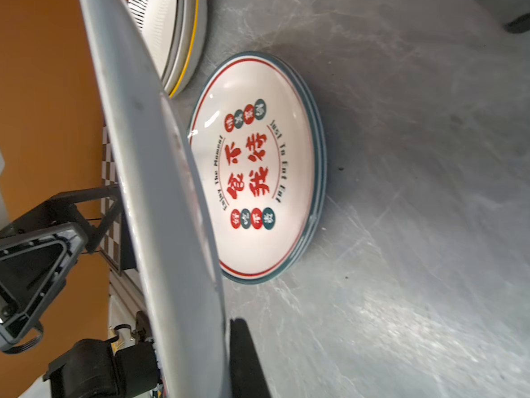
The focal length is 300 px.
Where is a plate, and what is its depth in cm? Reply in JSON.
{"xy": [257, 137], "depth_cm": 28.6}
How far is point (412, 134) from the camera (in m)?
0.189
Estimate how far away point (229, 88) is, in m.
0.317
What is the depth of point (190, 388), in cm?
5.2
